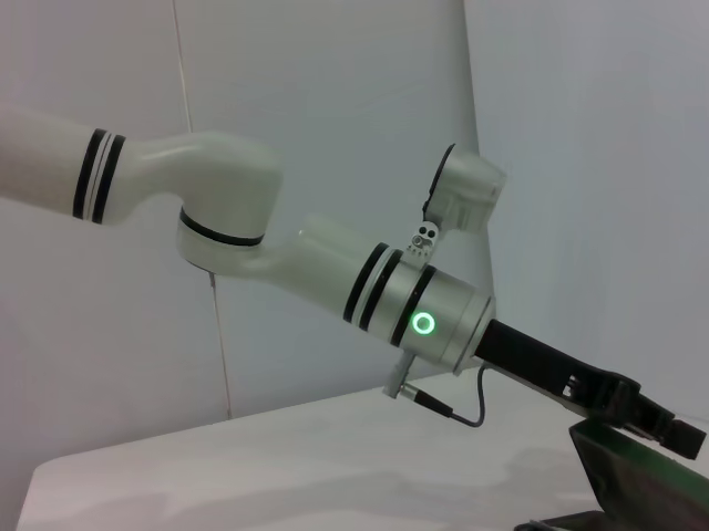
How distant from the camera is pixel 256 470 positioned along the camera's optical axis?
0.632 m

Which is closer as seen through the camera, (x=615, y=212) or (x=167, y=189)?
(x=167, y=189)

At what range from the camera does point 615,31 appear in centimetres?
66.3

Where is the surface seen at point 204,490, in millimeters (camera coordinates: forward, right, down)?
(598, -139, 198)

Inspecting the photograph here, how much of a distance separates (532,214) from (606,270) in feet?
0.437

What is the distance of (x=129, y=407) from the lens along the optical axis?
0.767 metres

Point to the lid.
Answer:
(637,482)

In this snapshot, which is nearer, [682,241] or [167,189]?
[167,189]

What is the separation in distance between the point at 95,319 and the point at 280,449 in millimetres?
254

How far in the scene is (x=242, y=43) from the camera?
30.52 inches

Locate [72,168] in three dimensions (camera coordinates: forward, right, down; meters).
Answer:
(0.371, -0.159, -0.054)

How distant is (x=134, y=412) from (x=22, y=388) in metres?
0.119

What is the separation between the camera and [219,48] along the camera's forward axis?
2.513 feet

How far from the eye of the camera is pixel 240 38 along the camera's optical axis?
77.4 cm

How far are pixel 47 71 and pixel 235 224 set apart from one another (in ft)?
1.388

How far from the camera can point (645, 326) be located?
0.692 m

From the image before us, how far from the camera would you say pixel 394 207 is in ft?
2.908

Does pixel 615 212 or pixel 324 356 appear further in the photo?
pixel 324 356
